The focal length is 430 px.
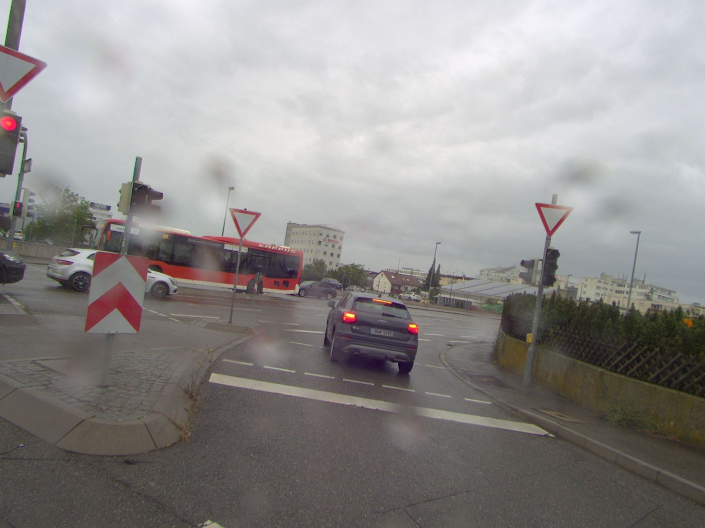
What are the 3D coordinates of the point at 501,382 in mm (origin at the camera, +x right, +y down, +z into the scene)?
(4303, 3292, 12493)

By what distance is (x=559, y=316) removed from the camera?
10331 millimetres

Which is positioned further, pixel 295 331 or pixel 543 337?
pixel 295 331

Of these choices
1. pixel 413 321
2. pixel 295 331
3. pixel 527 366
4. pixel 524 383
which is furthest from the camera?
pixel 295 331

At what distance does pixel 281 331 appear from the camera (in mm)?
12522

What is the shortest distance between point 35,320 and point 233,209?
494 centimetres

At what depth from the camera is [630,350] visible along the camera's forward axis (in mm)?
7521

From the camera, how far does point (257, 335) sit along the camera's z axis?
1074 centimetres

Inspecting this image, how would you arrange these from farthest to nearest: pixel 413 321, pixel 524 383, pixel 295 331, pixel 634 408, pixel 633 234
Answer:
pixel 633 234 > pixel 295 331 > pixel 524 383 > pixel 413 321 > pixel 634 408

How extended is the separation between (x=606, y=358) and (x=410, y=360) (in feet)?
11.8

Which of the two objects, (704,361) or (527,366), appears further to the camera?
(527,366)

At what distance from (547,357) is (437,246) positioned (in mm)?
45092

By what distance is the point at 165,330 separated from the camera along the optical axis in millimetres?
9188

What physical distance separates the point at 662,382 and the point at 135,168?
982cm

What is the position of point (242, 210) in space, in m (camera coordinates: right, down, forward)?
(-2.86, -1.32, 11.28)

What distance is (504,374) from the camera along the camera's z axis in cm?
1143

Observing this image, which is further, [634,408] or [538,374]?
[538,374]

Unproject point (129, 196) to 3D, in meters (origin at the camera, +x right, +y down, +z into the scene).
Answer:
(-4.33, -1.25, 8.45)

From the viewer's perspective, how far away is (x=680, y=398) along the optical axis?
655 centimetres

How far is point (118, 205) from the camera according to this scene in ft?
27.4

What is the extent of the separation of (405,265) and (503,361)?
570cm

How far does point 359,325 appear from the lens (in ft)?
28.4

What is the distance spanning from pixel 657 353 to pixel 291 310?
15.8m
